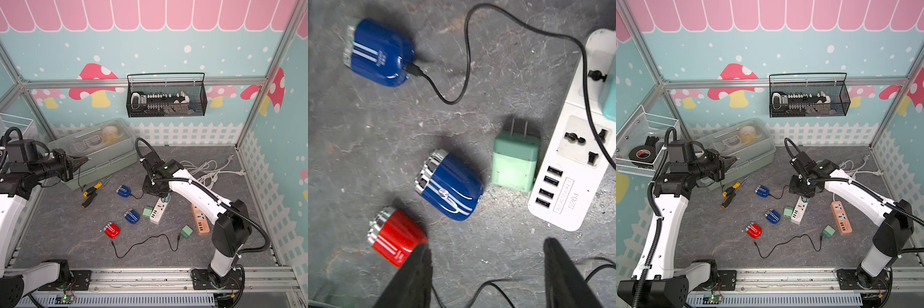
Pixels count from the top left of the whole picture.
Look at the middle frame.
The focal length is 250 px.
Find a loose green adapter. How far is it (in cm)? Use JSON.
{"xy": [514, 157], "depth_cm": 23.2}
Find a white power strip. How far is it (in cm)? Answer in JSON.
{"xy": [579, 154], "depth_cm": 21.0}
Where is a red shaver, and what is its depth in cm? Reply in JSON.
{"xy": [396, 236], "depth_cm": 29.8}
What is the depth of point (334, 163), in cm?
34.8
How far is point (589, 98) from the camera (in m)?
0.197
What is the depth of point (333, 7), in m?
0.292
